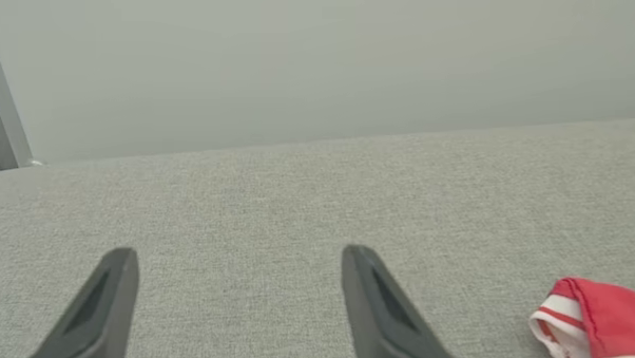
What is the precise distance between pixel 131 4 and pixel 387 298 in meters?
0.652

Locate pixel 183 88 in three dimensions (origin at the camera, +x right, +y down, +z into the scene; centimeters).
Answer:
(-18.4, -12.6, 70.3)

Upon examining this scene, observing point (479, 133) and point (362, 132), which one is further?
point (362, 132)

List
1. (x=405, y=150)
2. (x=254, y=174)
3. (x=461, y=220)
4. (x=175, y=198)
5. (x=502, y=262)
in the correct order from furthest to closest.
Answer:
1. (x=405, y=150)
2. (x=254, y=174)
3. (x=175, y=198)
4. (x=461, y=220)
5. (x=502, y=262)

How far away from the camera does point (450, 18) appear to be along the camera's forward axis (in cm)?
67.3

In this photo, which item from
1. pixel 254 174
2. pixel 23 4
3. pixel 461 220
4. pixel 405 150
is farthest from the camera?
pixel 23 4

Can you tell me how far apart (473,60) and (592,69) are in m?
0.145

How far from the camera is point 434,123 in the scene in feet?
2.421

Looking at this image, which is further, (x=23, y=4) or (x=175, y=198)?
(x=23, y=4)

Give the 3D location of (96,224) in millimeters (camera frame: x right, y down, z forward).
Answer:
(-160, 32, 354)

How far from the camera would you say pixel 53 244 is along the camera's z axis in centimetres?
33.4

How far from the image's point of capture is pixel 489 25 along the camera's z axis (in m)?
0.679

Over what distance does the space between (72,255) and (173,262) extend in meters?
0.074

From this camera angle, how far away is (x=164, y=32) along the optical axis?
2.176ft

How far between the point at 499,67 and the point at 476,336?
51.4 centimetres

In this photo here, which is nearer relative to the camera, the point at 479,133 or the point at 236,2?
the point at 479,133

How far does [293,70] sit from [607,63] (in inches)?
15.02

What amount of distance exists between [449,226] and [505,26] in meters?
0.422

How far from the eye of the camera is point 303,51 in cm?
68.5

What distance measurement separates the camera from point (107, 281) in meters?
0.089

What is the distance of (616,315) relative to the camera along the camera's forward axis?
23.6 cm

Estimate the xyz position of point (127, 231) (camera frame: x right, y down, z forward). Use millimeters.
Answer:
(-132, 36, 345)

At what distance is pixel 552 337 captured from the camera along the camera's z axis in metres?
0.254
